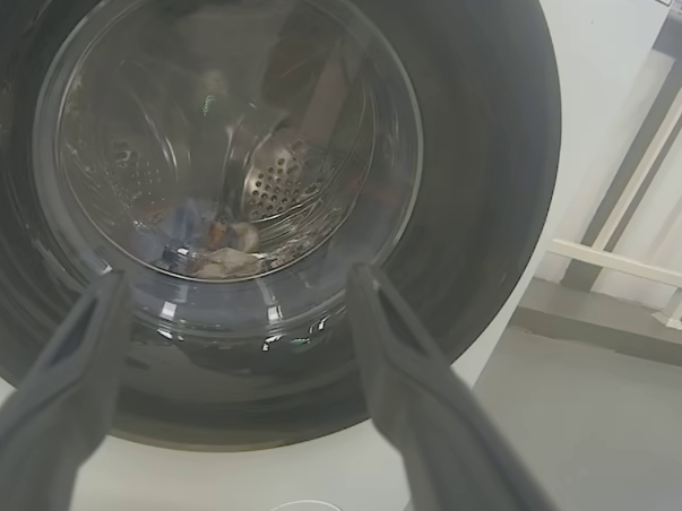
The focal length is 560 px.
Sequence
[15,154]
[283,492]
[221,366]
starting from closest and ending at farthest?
[15,154], [221,366], [283,492]

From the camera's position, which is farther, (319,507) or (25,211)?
(319,507)

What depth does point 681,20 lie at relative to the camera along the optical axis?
1.174 meters

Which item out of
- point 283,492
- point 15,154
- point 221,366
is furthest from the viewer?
point 283,492

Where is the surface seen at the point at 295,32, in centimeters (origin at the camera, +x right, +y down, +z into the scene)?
(-3.1, -16.0, 38.0)

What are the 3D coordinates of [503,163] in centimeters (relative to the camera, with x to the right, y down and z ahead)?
(11.3, -6.5, 40.3)

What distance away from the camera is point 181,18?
1.164 feet

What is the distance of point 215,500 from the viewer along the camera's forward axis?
59.2 centimetres

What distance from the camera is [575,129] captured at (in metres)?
0.462

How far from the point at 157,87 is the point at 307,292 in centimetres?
20.9

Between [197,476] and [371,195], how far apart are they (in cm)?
33.9

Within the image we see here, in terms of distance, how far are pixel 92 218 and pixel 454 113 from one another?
28.1 cm

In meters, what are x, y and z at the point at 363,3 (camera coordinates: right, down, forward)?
(0.017, -0.170, 0.363)

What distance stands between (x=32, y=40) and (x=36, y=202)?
0.382 feet

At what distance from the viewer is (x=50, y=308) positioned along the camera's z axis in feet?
1.287

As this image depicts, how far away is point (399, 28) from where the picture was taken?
0.372 meters

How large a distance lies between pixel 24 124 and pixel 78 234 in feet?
0.307

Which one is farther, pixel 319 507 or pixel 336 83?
pixel 319 507

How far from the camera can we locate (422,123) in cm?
40.9

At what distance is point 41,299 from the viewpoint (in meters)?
0.388

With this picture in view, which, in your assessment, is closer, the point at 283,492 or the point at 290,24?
the point at 290,24

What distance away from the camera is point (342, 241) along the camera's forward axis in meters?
0.472

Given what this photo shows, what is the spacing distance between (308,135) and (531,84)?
0.523 ft
